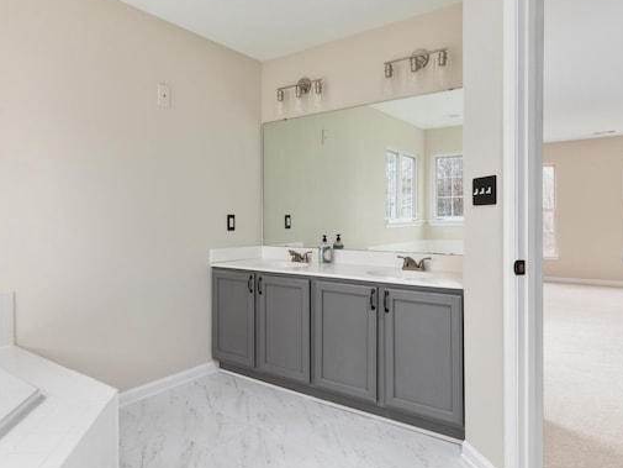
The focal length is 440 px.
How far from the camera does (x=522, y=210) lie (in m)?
1.71

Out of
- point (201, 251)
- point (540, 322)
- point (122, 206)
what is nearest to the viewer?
point (540, 322)

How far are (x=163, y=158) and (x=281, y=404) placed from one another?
1.74m

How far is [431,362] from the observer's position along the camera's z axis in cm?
224

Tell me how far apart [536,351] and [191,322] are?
2205 millimetres

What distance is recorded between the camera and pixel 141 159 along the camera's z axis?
2.73m

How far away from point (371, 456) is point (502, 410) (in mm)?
671

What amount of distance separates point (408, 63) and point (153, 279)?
217 centimetres

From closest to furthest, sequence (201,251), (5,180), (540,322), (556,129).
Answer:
(540,322) < (5,180) < (201,251) < (556,129)

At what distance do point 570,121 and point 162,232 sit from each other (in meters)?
5.58

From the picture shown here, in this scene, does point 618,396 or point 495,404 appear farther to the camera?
point 618,396

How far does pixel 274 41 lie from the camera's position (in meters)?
3.16

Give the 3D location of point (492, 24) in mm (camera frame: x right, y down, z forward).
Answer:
(769, -892, 1834)

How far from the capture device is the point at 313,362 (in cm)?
271

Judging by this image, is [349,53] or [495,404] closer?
[495,404]

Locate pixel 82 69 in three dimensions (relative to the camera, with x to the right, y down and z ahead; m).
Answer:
(-1.29, -0.93, 2.41)

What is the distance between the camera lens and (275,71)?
11.6 ft

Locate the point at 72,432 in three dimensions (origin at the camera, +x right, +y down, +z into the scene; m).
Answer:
(-0.70, 0.58, 1.29)

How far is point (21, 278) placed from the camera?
219cm

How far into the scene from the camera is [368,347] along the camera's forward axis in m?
2.47

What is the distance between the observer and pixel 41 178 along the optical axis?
225 cm

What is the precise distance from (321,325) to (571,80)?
137 inches

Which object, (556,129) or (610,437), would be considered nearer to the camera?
(610,437)
